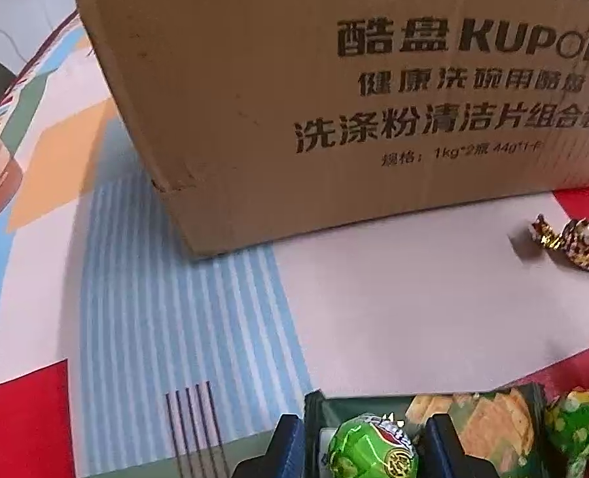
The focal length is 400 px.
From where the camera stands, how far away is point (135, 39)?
9.4 cm

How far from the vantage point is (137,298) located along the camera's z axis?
17.4cm

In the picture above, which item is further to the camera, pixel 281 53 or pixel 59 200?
pixel 59 200

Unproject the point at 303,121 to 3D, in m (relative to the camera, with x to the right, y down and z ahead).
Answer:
(0.002, -0.038, 0.128)

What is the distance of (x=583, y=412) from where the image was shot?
0.09 meters

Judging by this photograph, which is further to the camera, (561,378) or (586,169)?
(586,169)

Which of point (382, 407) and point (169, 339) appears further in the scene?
point (169, 339)

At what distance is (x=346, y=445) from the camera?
9.3 centimetres

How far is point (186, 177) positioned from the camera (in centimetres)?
13.7

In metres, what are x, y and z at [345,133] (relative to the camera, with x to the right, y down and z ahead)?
(0.016, -0.036, 0.134)

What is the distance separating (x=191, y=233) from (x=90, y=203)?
0.11 m

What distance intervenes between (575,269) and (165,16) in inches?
7.27

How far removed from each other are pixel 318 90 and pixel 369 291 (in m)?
0.08

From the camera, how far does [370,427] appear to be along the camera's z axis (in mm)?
93

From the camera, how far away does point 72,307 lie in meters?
0.18

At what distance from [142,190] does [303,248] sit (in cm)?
10.7

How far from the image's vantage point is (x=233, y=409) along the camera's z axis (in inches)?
5.33
